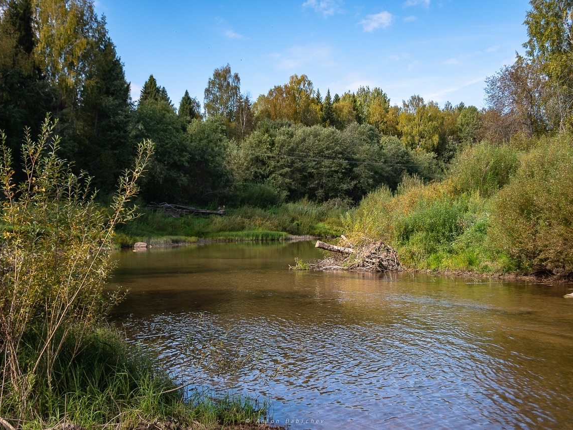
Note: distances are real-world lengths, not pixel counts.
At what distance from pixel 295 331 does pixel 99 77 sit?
1363 inches

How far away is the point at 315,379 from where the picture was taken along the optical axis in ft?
22.0

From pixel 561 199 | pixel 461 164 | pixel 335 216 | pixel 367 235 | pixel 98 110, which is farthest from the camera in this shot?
pixel 335 216

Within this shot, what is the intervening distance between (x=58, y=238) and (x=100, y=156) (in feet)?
117

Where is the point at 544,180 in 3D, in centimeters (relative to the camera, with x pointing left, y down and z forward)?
(-829, -112, 1549)

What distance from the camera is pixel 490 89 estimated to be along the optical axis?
3263 centimetres

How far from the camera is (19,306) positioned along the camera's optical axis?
504cm

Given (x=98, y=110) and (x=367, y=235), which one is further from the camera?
(x=98, y=110)

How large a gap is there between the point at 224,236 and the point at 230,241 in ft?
2.85

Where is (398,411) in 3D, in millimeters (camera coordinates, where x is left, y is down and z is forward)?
(-1312, 2298, 5636)

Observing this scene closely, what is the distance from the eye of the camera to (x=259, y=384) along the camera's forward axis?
6460 mm

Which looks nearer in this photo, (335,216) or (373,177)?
(335,216)

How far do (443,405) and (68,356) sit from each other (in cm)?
443

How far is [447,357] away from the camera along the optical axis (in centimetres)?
771

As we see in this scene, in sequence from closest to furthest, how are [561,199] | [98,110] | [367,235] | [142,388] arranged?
[142,388] < [561,199] < [367,235] < [98,110]

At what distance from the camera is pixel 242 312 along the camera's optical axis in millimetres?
11115

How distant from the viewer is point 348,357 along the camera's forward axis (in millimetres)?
7733

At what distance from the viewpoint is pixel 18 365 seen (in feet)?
15.7

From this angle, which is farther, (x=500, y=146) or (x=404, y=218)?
(x=500, y=146)

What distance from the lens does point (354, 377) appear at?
6.80 metres

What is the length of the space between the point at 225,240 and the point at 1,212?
3592 cm

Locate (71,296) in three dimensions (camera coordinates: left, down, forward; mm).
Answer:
(2413, 910, 5380)

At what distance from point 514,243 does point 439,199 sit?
24.2 feet
